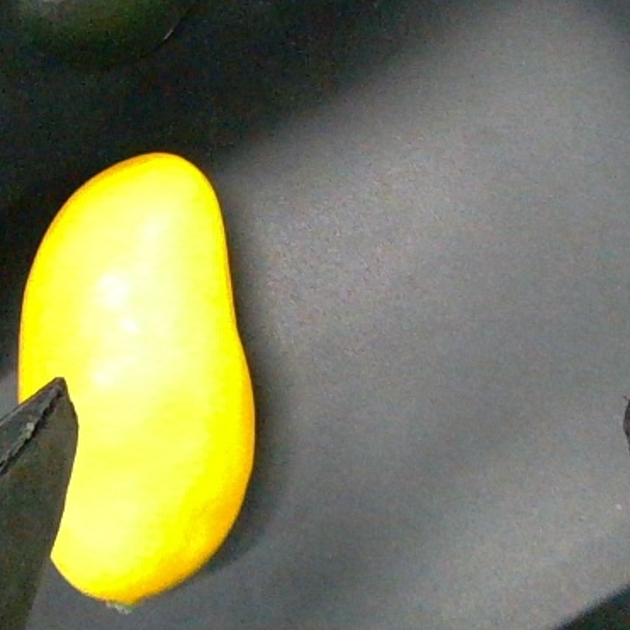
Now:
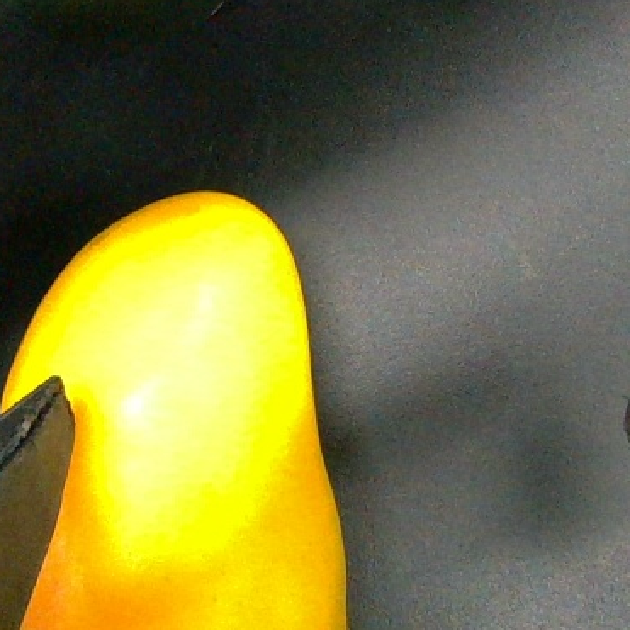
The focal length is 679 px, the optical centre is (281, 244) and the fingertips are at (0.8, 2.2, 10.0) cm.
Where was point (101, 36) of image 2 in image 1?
[87, 57]
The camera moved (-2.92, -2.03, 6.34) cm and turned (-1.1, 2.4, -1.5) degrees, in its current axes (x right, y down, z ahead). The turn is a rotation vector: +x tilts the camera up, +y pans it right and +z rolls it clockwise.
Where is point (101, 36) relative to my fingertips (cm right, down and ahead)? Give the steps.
Same point in image 1: (87, 57)
Lens distortion: small
Without the rotation = (87, 57) rotated by (1.1, -2.4, 1.5) degrees = (60, 35)
Disparity in x = 60 - 101 = -41 px
Pixels from centre = 60 - 281 = -221 px
Depth = (focal length * move right - pixels from centre * move ahead) / disparity = (679 * (-2.92) - (-221) * 6.34) / (-41) = (-1982.68 - (-1401.14)) / (-41) = -581.54 / (-41) = 14.2 cm
Right of the camera = (x - centre x) * depth / focal length = (101 - 281) * 14.2 / 679 = -3.8 cm
Down from the camera = (y - centre y) * depth / focal length = (36 - 244) * 14.2 / 679 = -4.3 cm
Offset = (right, down, depth) - fingertips = (-3.8, -4.3, 14.2) - (0.8, 2.2, 10.0) = (-4.6, -6.5, 4.2) cm
Is that point where the fingertips would close? no
